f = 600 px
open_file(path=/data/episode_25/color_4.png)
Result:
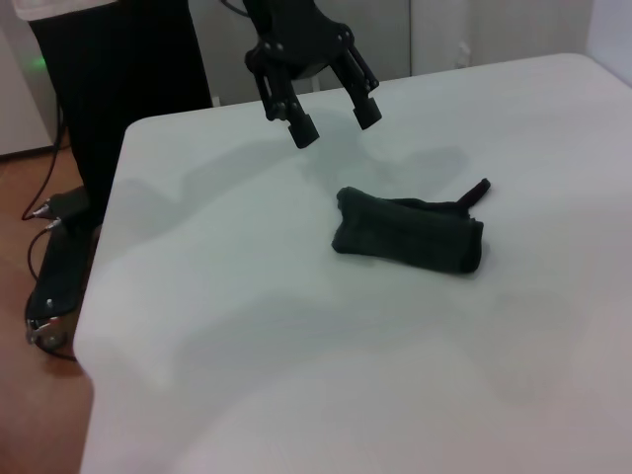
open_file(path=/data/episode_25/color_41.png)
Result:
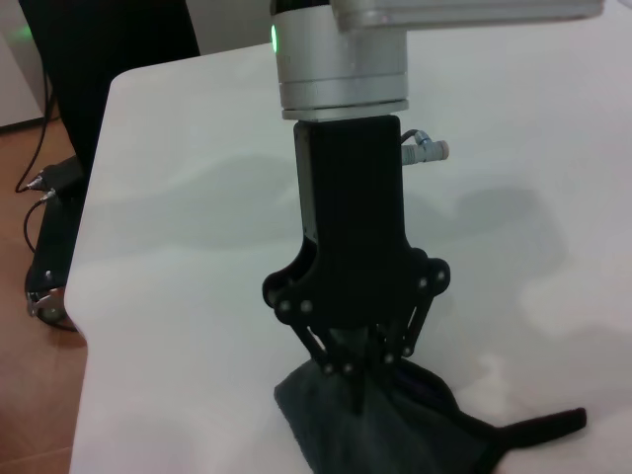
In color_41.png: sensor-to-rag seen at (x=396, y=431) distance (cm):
29.9
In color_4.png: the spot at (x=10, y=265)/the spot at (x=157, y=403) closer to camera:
spot at (x=157, y=403)
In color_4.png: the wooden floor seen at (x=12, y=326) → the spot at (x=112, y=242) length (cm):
133.5
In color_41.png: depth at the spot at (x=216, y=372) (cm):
36.7
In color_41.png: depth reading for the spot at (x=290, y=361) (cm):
36.6
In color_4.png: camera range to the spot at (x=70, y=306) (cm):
154.2
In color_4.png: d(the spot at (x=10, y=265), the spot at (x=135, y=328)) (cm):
165.0
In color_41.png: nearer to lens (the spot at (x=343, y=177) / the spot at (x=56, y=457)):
spot at (x=343, y=177)
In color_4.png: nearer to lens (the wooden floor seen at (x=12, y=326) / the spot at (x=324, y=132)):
spot at (x=324, y=132)
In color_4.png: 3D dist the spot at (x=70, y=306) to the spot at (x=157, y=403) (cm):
126.1
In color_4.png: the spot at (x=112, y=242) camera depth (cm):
54.4
